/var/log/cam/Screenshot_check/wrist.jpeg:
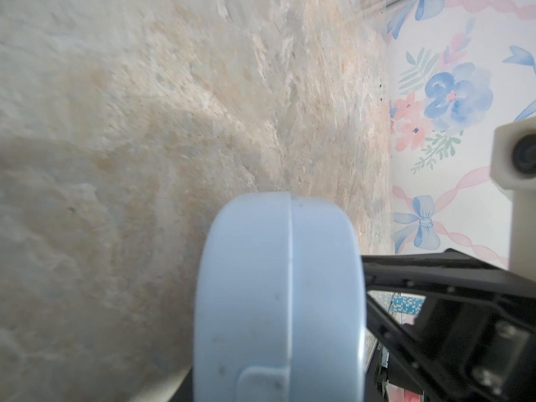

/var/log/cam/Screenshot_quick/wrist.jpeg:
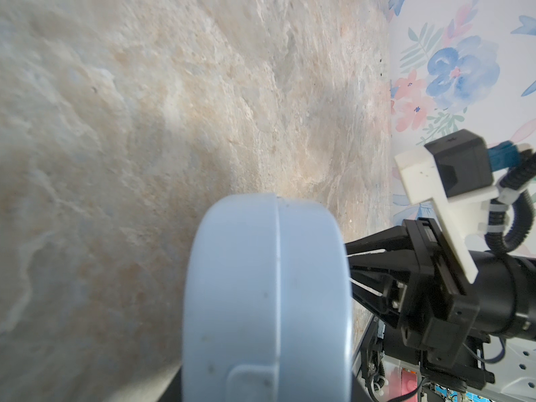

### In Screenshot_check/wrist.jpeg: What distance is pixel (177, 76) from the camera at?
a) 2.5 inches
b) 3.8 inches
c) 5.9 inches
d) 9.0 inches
b)

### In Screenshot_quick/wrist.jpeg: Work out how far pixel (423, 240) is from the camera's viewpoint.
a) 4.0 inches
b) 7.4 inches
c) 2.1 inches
b)

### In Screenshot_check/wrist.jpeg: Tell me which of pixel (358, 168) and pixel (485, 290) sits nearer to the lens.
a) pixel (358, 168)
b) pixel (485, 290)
b)

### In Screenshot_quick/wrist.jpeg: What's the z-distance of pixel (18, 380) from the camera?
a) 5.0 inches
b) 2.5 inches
b)

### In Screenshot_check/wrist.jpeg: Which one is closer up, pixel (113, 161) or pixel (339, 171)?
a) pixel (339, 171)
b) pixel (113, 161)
b)

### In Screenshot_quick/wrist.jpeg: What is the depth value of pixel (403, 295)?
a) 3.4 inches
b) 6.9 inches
b)

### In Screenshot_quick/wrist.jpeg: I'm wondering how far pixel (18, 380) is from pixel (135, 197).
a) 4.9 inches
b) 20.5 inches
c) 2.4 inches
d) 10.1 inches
c)

